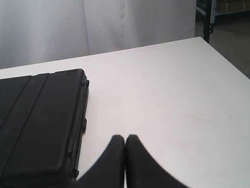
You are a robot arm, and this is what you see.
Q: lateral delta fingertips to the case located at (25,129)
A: 13.8 centimeters left.
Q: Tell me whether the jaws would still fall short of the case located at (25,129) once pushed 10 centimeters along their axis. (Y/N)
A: Y.
